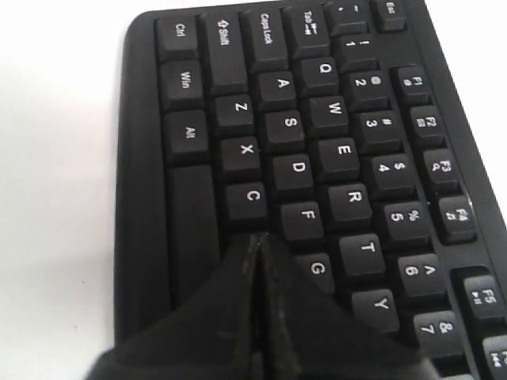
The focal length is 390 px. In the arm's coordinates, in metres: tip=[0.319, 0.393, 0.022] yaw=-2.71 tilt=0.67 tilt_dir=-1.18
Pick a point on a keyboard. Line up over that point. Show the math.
Keyboard: pixel (300, 166)
Going straight down, the gripper lands at: (255, 285)
Error right in the image ~ 0.017 m
Error up in the image ~ 0.044 m
Image right, in the arm's axes = (cos(yaw), sin(yaw)) = (cos(-2.71), sin(-2.71)) = (-0.908, -0.418)
Image up, in the arm's axes = (-sin(yaw), cos(yaw)) = (0.418, -0.908)
Move = error right * image right + error up * image up = 0.017 * (-0.908, -0.418) + 0.044 * (0.418, -0.908) = (0.003, -0.047) m
Target = tip + move = (0.319, 0.393) + (0.003, -0.047) = (0.322, 0.346) m
Length of the move = sqrt(0.003**2 + (-0.047)**2) = 0.047 m
Lined up to begin with (within 0.02 m)? 0.047 >= 0.02, so no
